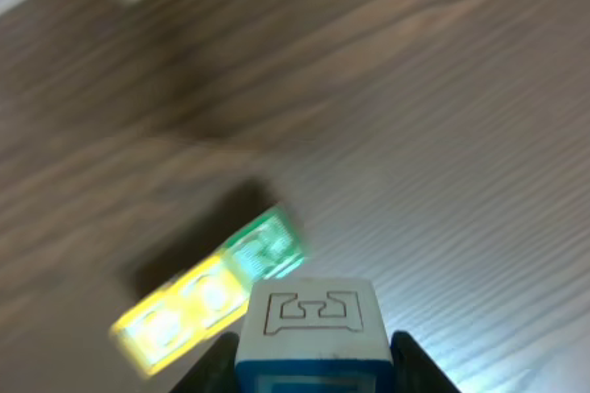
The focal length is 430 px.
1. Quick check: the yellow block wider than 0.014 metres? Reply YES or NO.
YES.
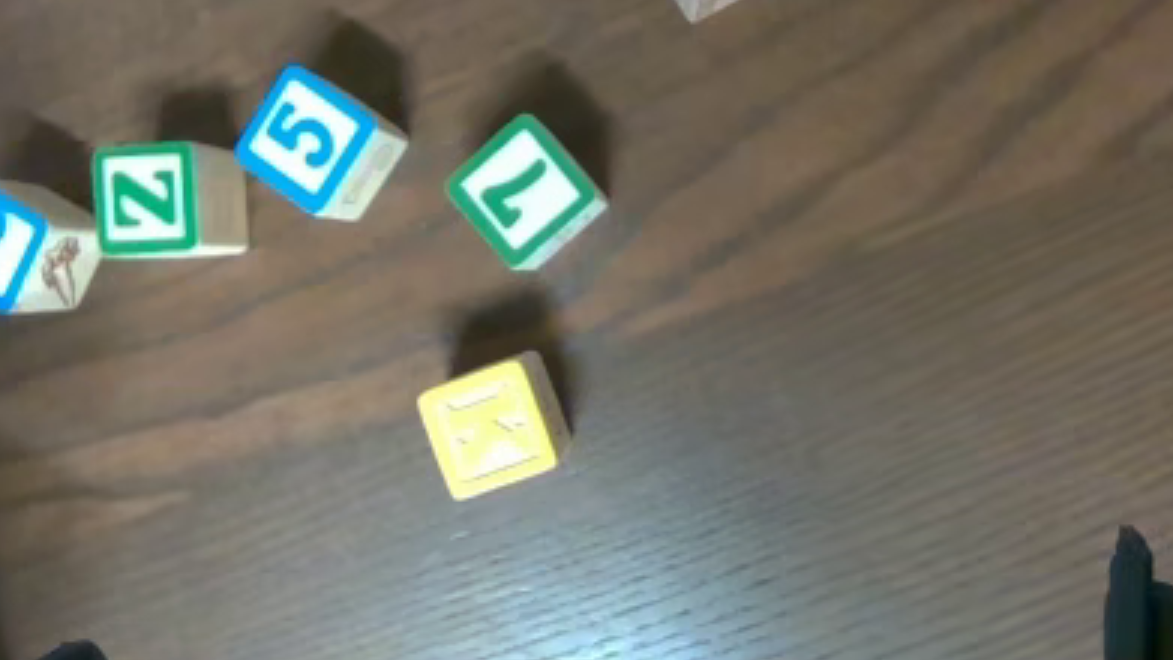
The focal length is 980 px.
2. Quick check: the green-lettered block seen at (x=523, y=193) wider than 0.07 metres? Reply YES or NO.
NO.
